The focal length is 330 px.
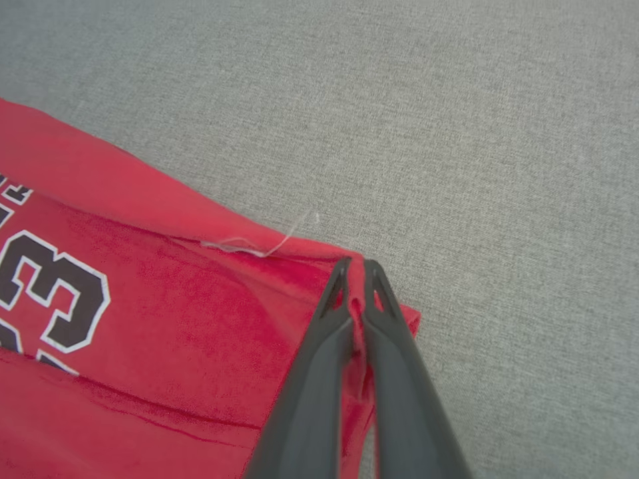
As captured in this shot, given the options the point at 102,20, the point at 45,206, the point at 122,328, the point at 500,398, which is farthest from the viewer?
the point at 102,20

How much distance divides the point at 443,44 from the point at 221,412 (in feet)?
0.802

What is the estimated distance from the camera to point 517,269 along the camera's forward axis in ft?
0.498

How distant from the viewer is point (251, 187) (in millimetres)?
185

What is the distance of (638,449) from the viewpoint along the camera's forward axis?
0.124 metres

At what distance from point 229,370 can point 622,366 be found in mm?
179

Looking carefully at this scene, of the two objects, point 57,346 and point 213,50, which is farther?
point 213,50

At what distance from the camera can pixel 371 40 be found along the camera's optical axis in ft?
0.691

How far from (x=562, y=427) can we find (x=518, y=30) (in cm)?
23.2

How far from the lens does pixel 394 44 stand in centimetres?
20.7

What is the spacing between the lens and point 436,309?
15.2 centimetres

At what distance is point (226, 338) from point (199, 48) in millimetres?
193

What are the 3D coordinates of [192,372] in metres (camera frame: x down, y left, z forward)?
(0.063, 0.060, 0.158)

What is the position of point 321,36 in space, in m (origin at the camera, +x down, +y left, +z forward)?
(-0.136, -0.001, 0.217)

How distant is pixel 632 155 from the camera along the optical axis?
16.1 centimetres

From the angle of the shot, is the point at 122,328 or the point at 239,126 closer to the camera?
the point at 122,328

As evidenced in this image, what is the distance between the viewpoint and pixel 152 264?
0.177m
